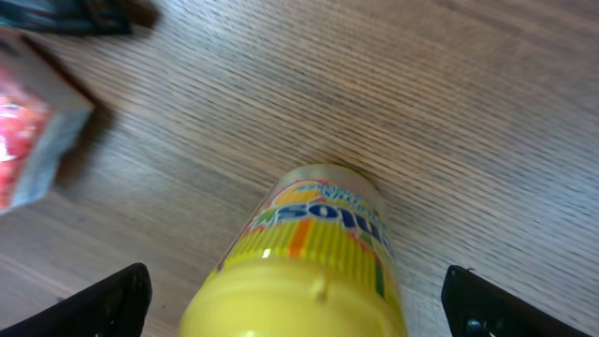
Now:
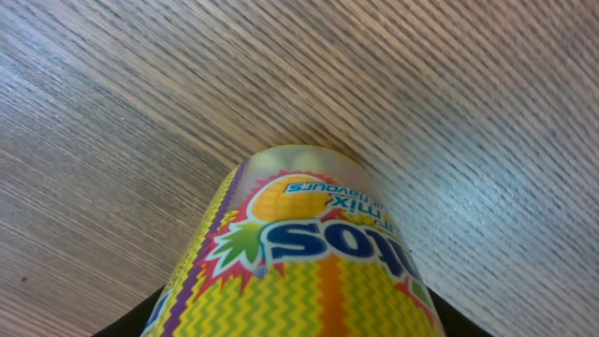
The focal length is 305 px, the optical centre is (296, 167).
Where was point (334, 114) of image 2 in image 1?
[345, 148]
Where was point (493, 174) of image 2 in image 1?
[481, 165]
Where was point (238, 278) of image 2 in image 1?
moved
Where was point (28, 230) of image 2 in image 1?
[163, 269]
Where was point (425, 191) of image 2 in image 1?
[430, 189]
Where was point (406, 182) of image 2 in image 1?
[413, 185]
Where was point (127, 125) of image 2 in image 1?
[216, 185]
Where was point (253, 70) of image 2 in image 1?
[285, 133]
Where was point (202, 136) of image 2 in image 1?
[262, 182]
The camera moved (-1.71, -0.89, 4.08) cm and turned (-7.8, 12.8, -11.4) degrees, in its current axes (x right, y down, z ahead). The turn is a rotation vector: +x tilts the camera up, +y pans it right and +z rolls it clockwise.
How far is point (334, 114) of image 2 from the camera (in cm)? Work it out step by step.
In image 1: (345, 148)
Lens distortion: small
With the camera's turn undone = (345, 148) rotated by (7.8, -12.8, 11.4) degrees = (284, 110)
Disparity in x = 284 − 334 = -50 px
Pixels from centre = 284 − 296 = -12 px
Depth = (focal length × move right − pixels from centre × move ahead) / disparity = (305 × (-1.71) − (-12) × 4.08) / (-50) = (-521.55 − (-48.96)) / (-50) = -472.59 / (-50) = 9.5 cm
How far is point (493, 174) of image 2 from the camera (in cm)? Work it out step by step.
In image 1: (481, 165)
Lens distortion: small
With the camera's turn undone = (481, 165) rotated by (7.8, -12.8, 11.4) degrees = (399, 152)
Disparity in x = 399 − 493 = -94 px
Pixels from centre = 399 − 296 = 103 px
Depth = (focal length × move right − pixels from centre × move ahead) / disparity = (305 × (-1.71) − 103 × 4.08) / (-94) = (-521.55 − 420.24) / (-94) = -941.79 / (-94) = 10.0 cm
